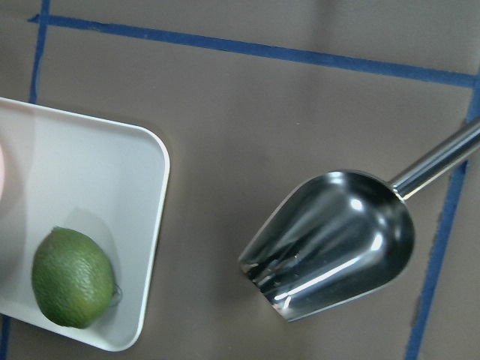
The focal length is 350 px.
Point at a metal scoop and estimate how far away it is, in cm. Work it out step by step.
Position in the image: (337, 239)
Edges: (352, 171), (391, 279)
Apparent span = √((391 − 352)² + (279 − 171)²) = 115 px
Real span ≈ 8.8 cm
Distance from the camera = focal length × real span ÷ apparent span = 350 × 8.8 ÷ 115 = 26.8 cm
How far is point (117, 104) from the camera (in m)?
0.338
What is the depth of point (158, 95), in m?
0.328
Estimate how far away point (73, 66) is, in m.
0.345
